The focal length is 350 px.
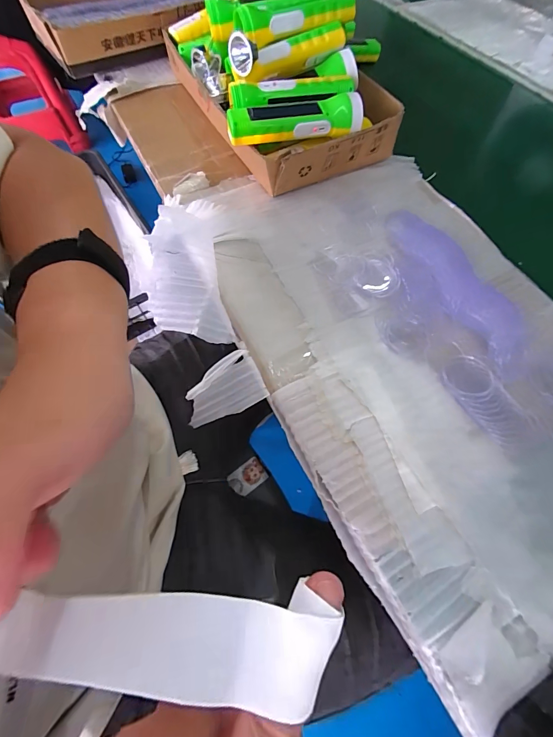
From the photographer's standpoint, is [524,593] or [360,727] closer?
[524,593]

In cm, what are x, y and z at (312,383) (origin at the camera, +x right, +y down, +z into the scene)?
(3.5, 0.8, 35.3)

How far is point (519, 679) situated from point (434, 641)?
0.055 m

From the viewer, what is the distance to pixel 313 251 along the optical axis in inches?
16.40

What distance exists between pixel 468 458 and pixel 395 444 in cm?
6.5

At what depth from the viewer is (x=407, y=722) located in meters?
0.903

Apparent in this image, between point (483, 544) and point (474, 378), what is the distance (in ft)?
0.461

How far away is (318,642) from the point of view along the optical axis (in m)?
0.136

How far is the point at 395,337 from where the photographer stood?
1.241 ft

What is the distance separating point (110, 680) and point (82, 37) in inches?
30.59

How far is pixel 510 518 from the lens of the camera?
1.039ft

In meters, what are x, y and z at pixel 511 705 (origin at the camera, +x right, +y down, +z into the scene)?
(0.153, 0.213, 0.275)

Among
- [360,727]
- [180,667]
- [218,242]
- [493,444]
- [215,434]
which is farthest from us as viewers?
[360,727]

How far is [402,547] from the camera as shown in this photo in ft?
1.016

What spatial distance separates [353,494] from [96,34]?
765mm

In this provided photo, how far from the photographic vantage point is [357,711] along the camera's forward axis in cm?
95.3

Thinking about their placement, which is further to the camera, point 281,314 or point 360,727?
point 360,727

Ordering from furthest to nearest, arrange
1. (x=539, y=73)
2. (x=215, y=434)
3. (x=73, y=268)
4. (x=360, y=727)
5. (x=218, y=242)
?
(x=360, y=727) > (x=539, y=73) > (x=215, y=434) > (x=218, y=242) > (x=73, y=268)

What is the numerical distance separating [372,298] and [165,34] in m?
0.554

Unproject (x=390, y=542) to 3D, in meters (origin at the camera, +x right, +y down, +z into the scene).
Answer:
(0.090, 0.132, 0.311)

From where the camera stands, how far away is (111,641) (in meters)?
0.138

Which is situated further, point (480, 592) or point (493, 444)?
point (493, 444)

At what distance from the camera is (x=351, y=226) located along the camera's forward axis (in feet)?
1.418
